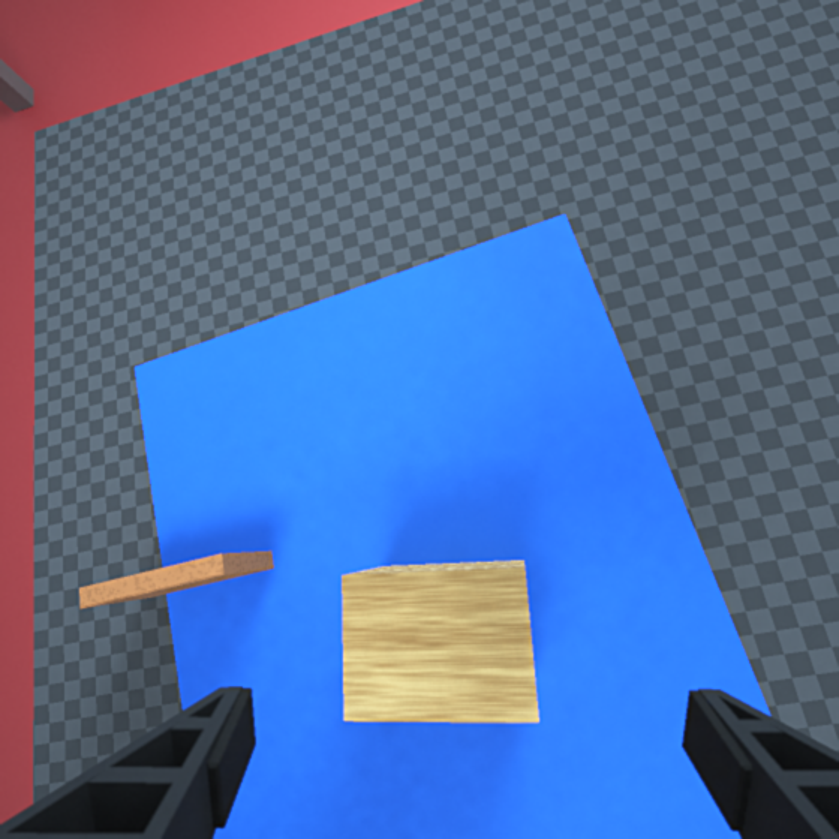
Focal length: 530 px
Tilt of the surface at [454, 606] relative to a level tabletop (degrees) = 0 deg
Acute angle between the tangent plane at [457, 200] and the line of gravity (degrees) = 90 deg
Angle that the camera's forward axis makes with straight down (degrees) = 16 deg
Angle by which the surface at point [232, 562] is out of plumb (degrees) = 0 deg
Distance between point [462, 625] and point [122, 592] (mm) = 145 mm
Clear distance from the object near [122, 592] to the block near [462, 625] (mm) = 55 mm
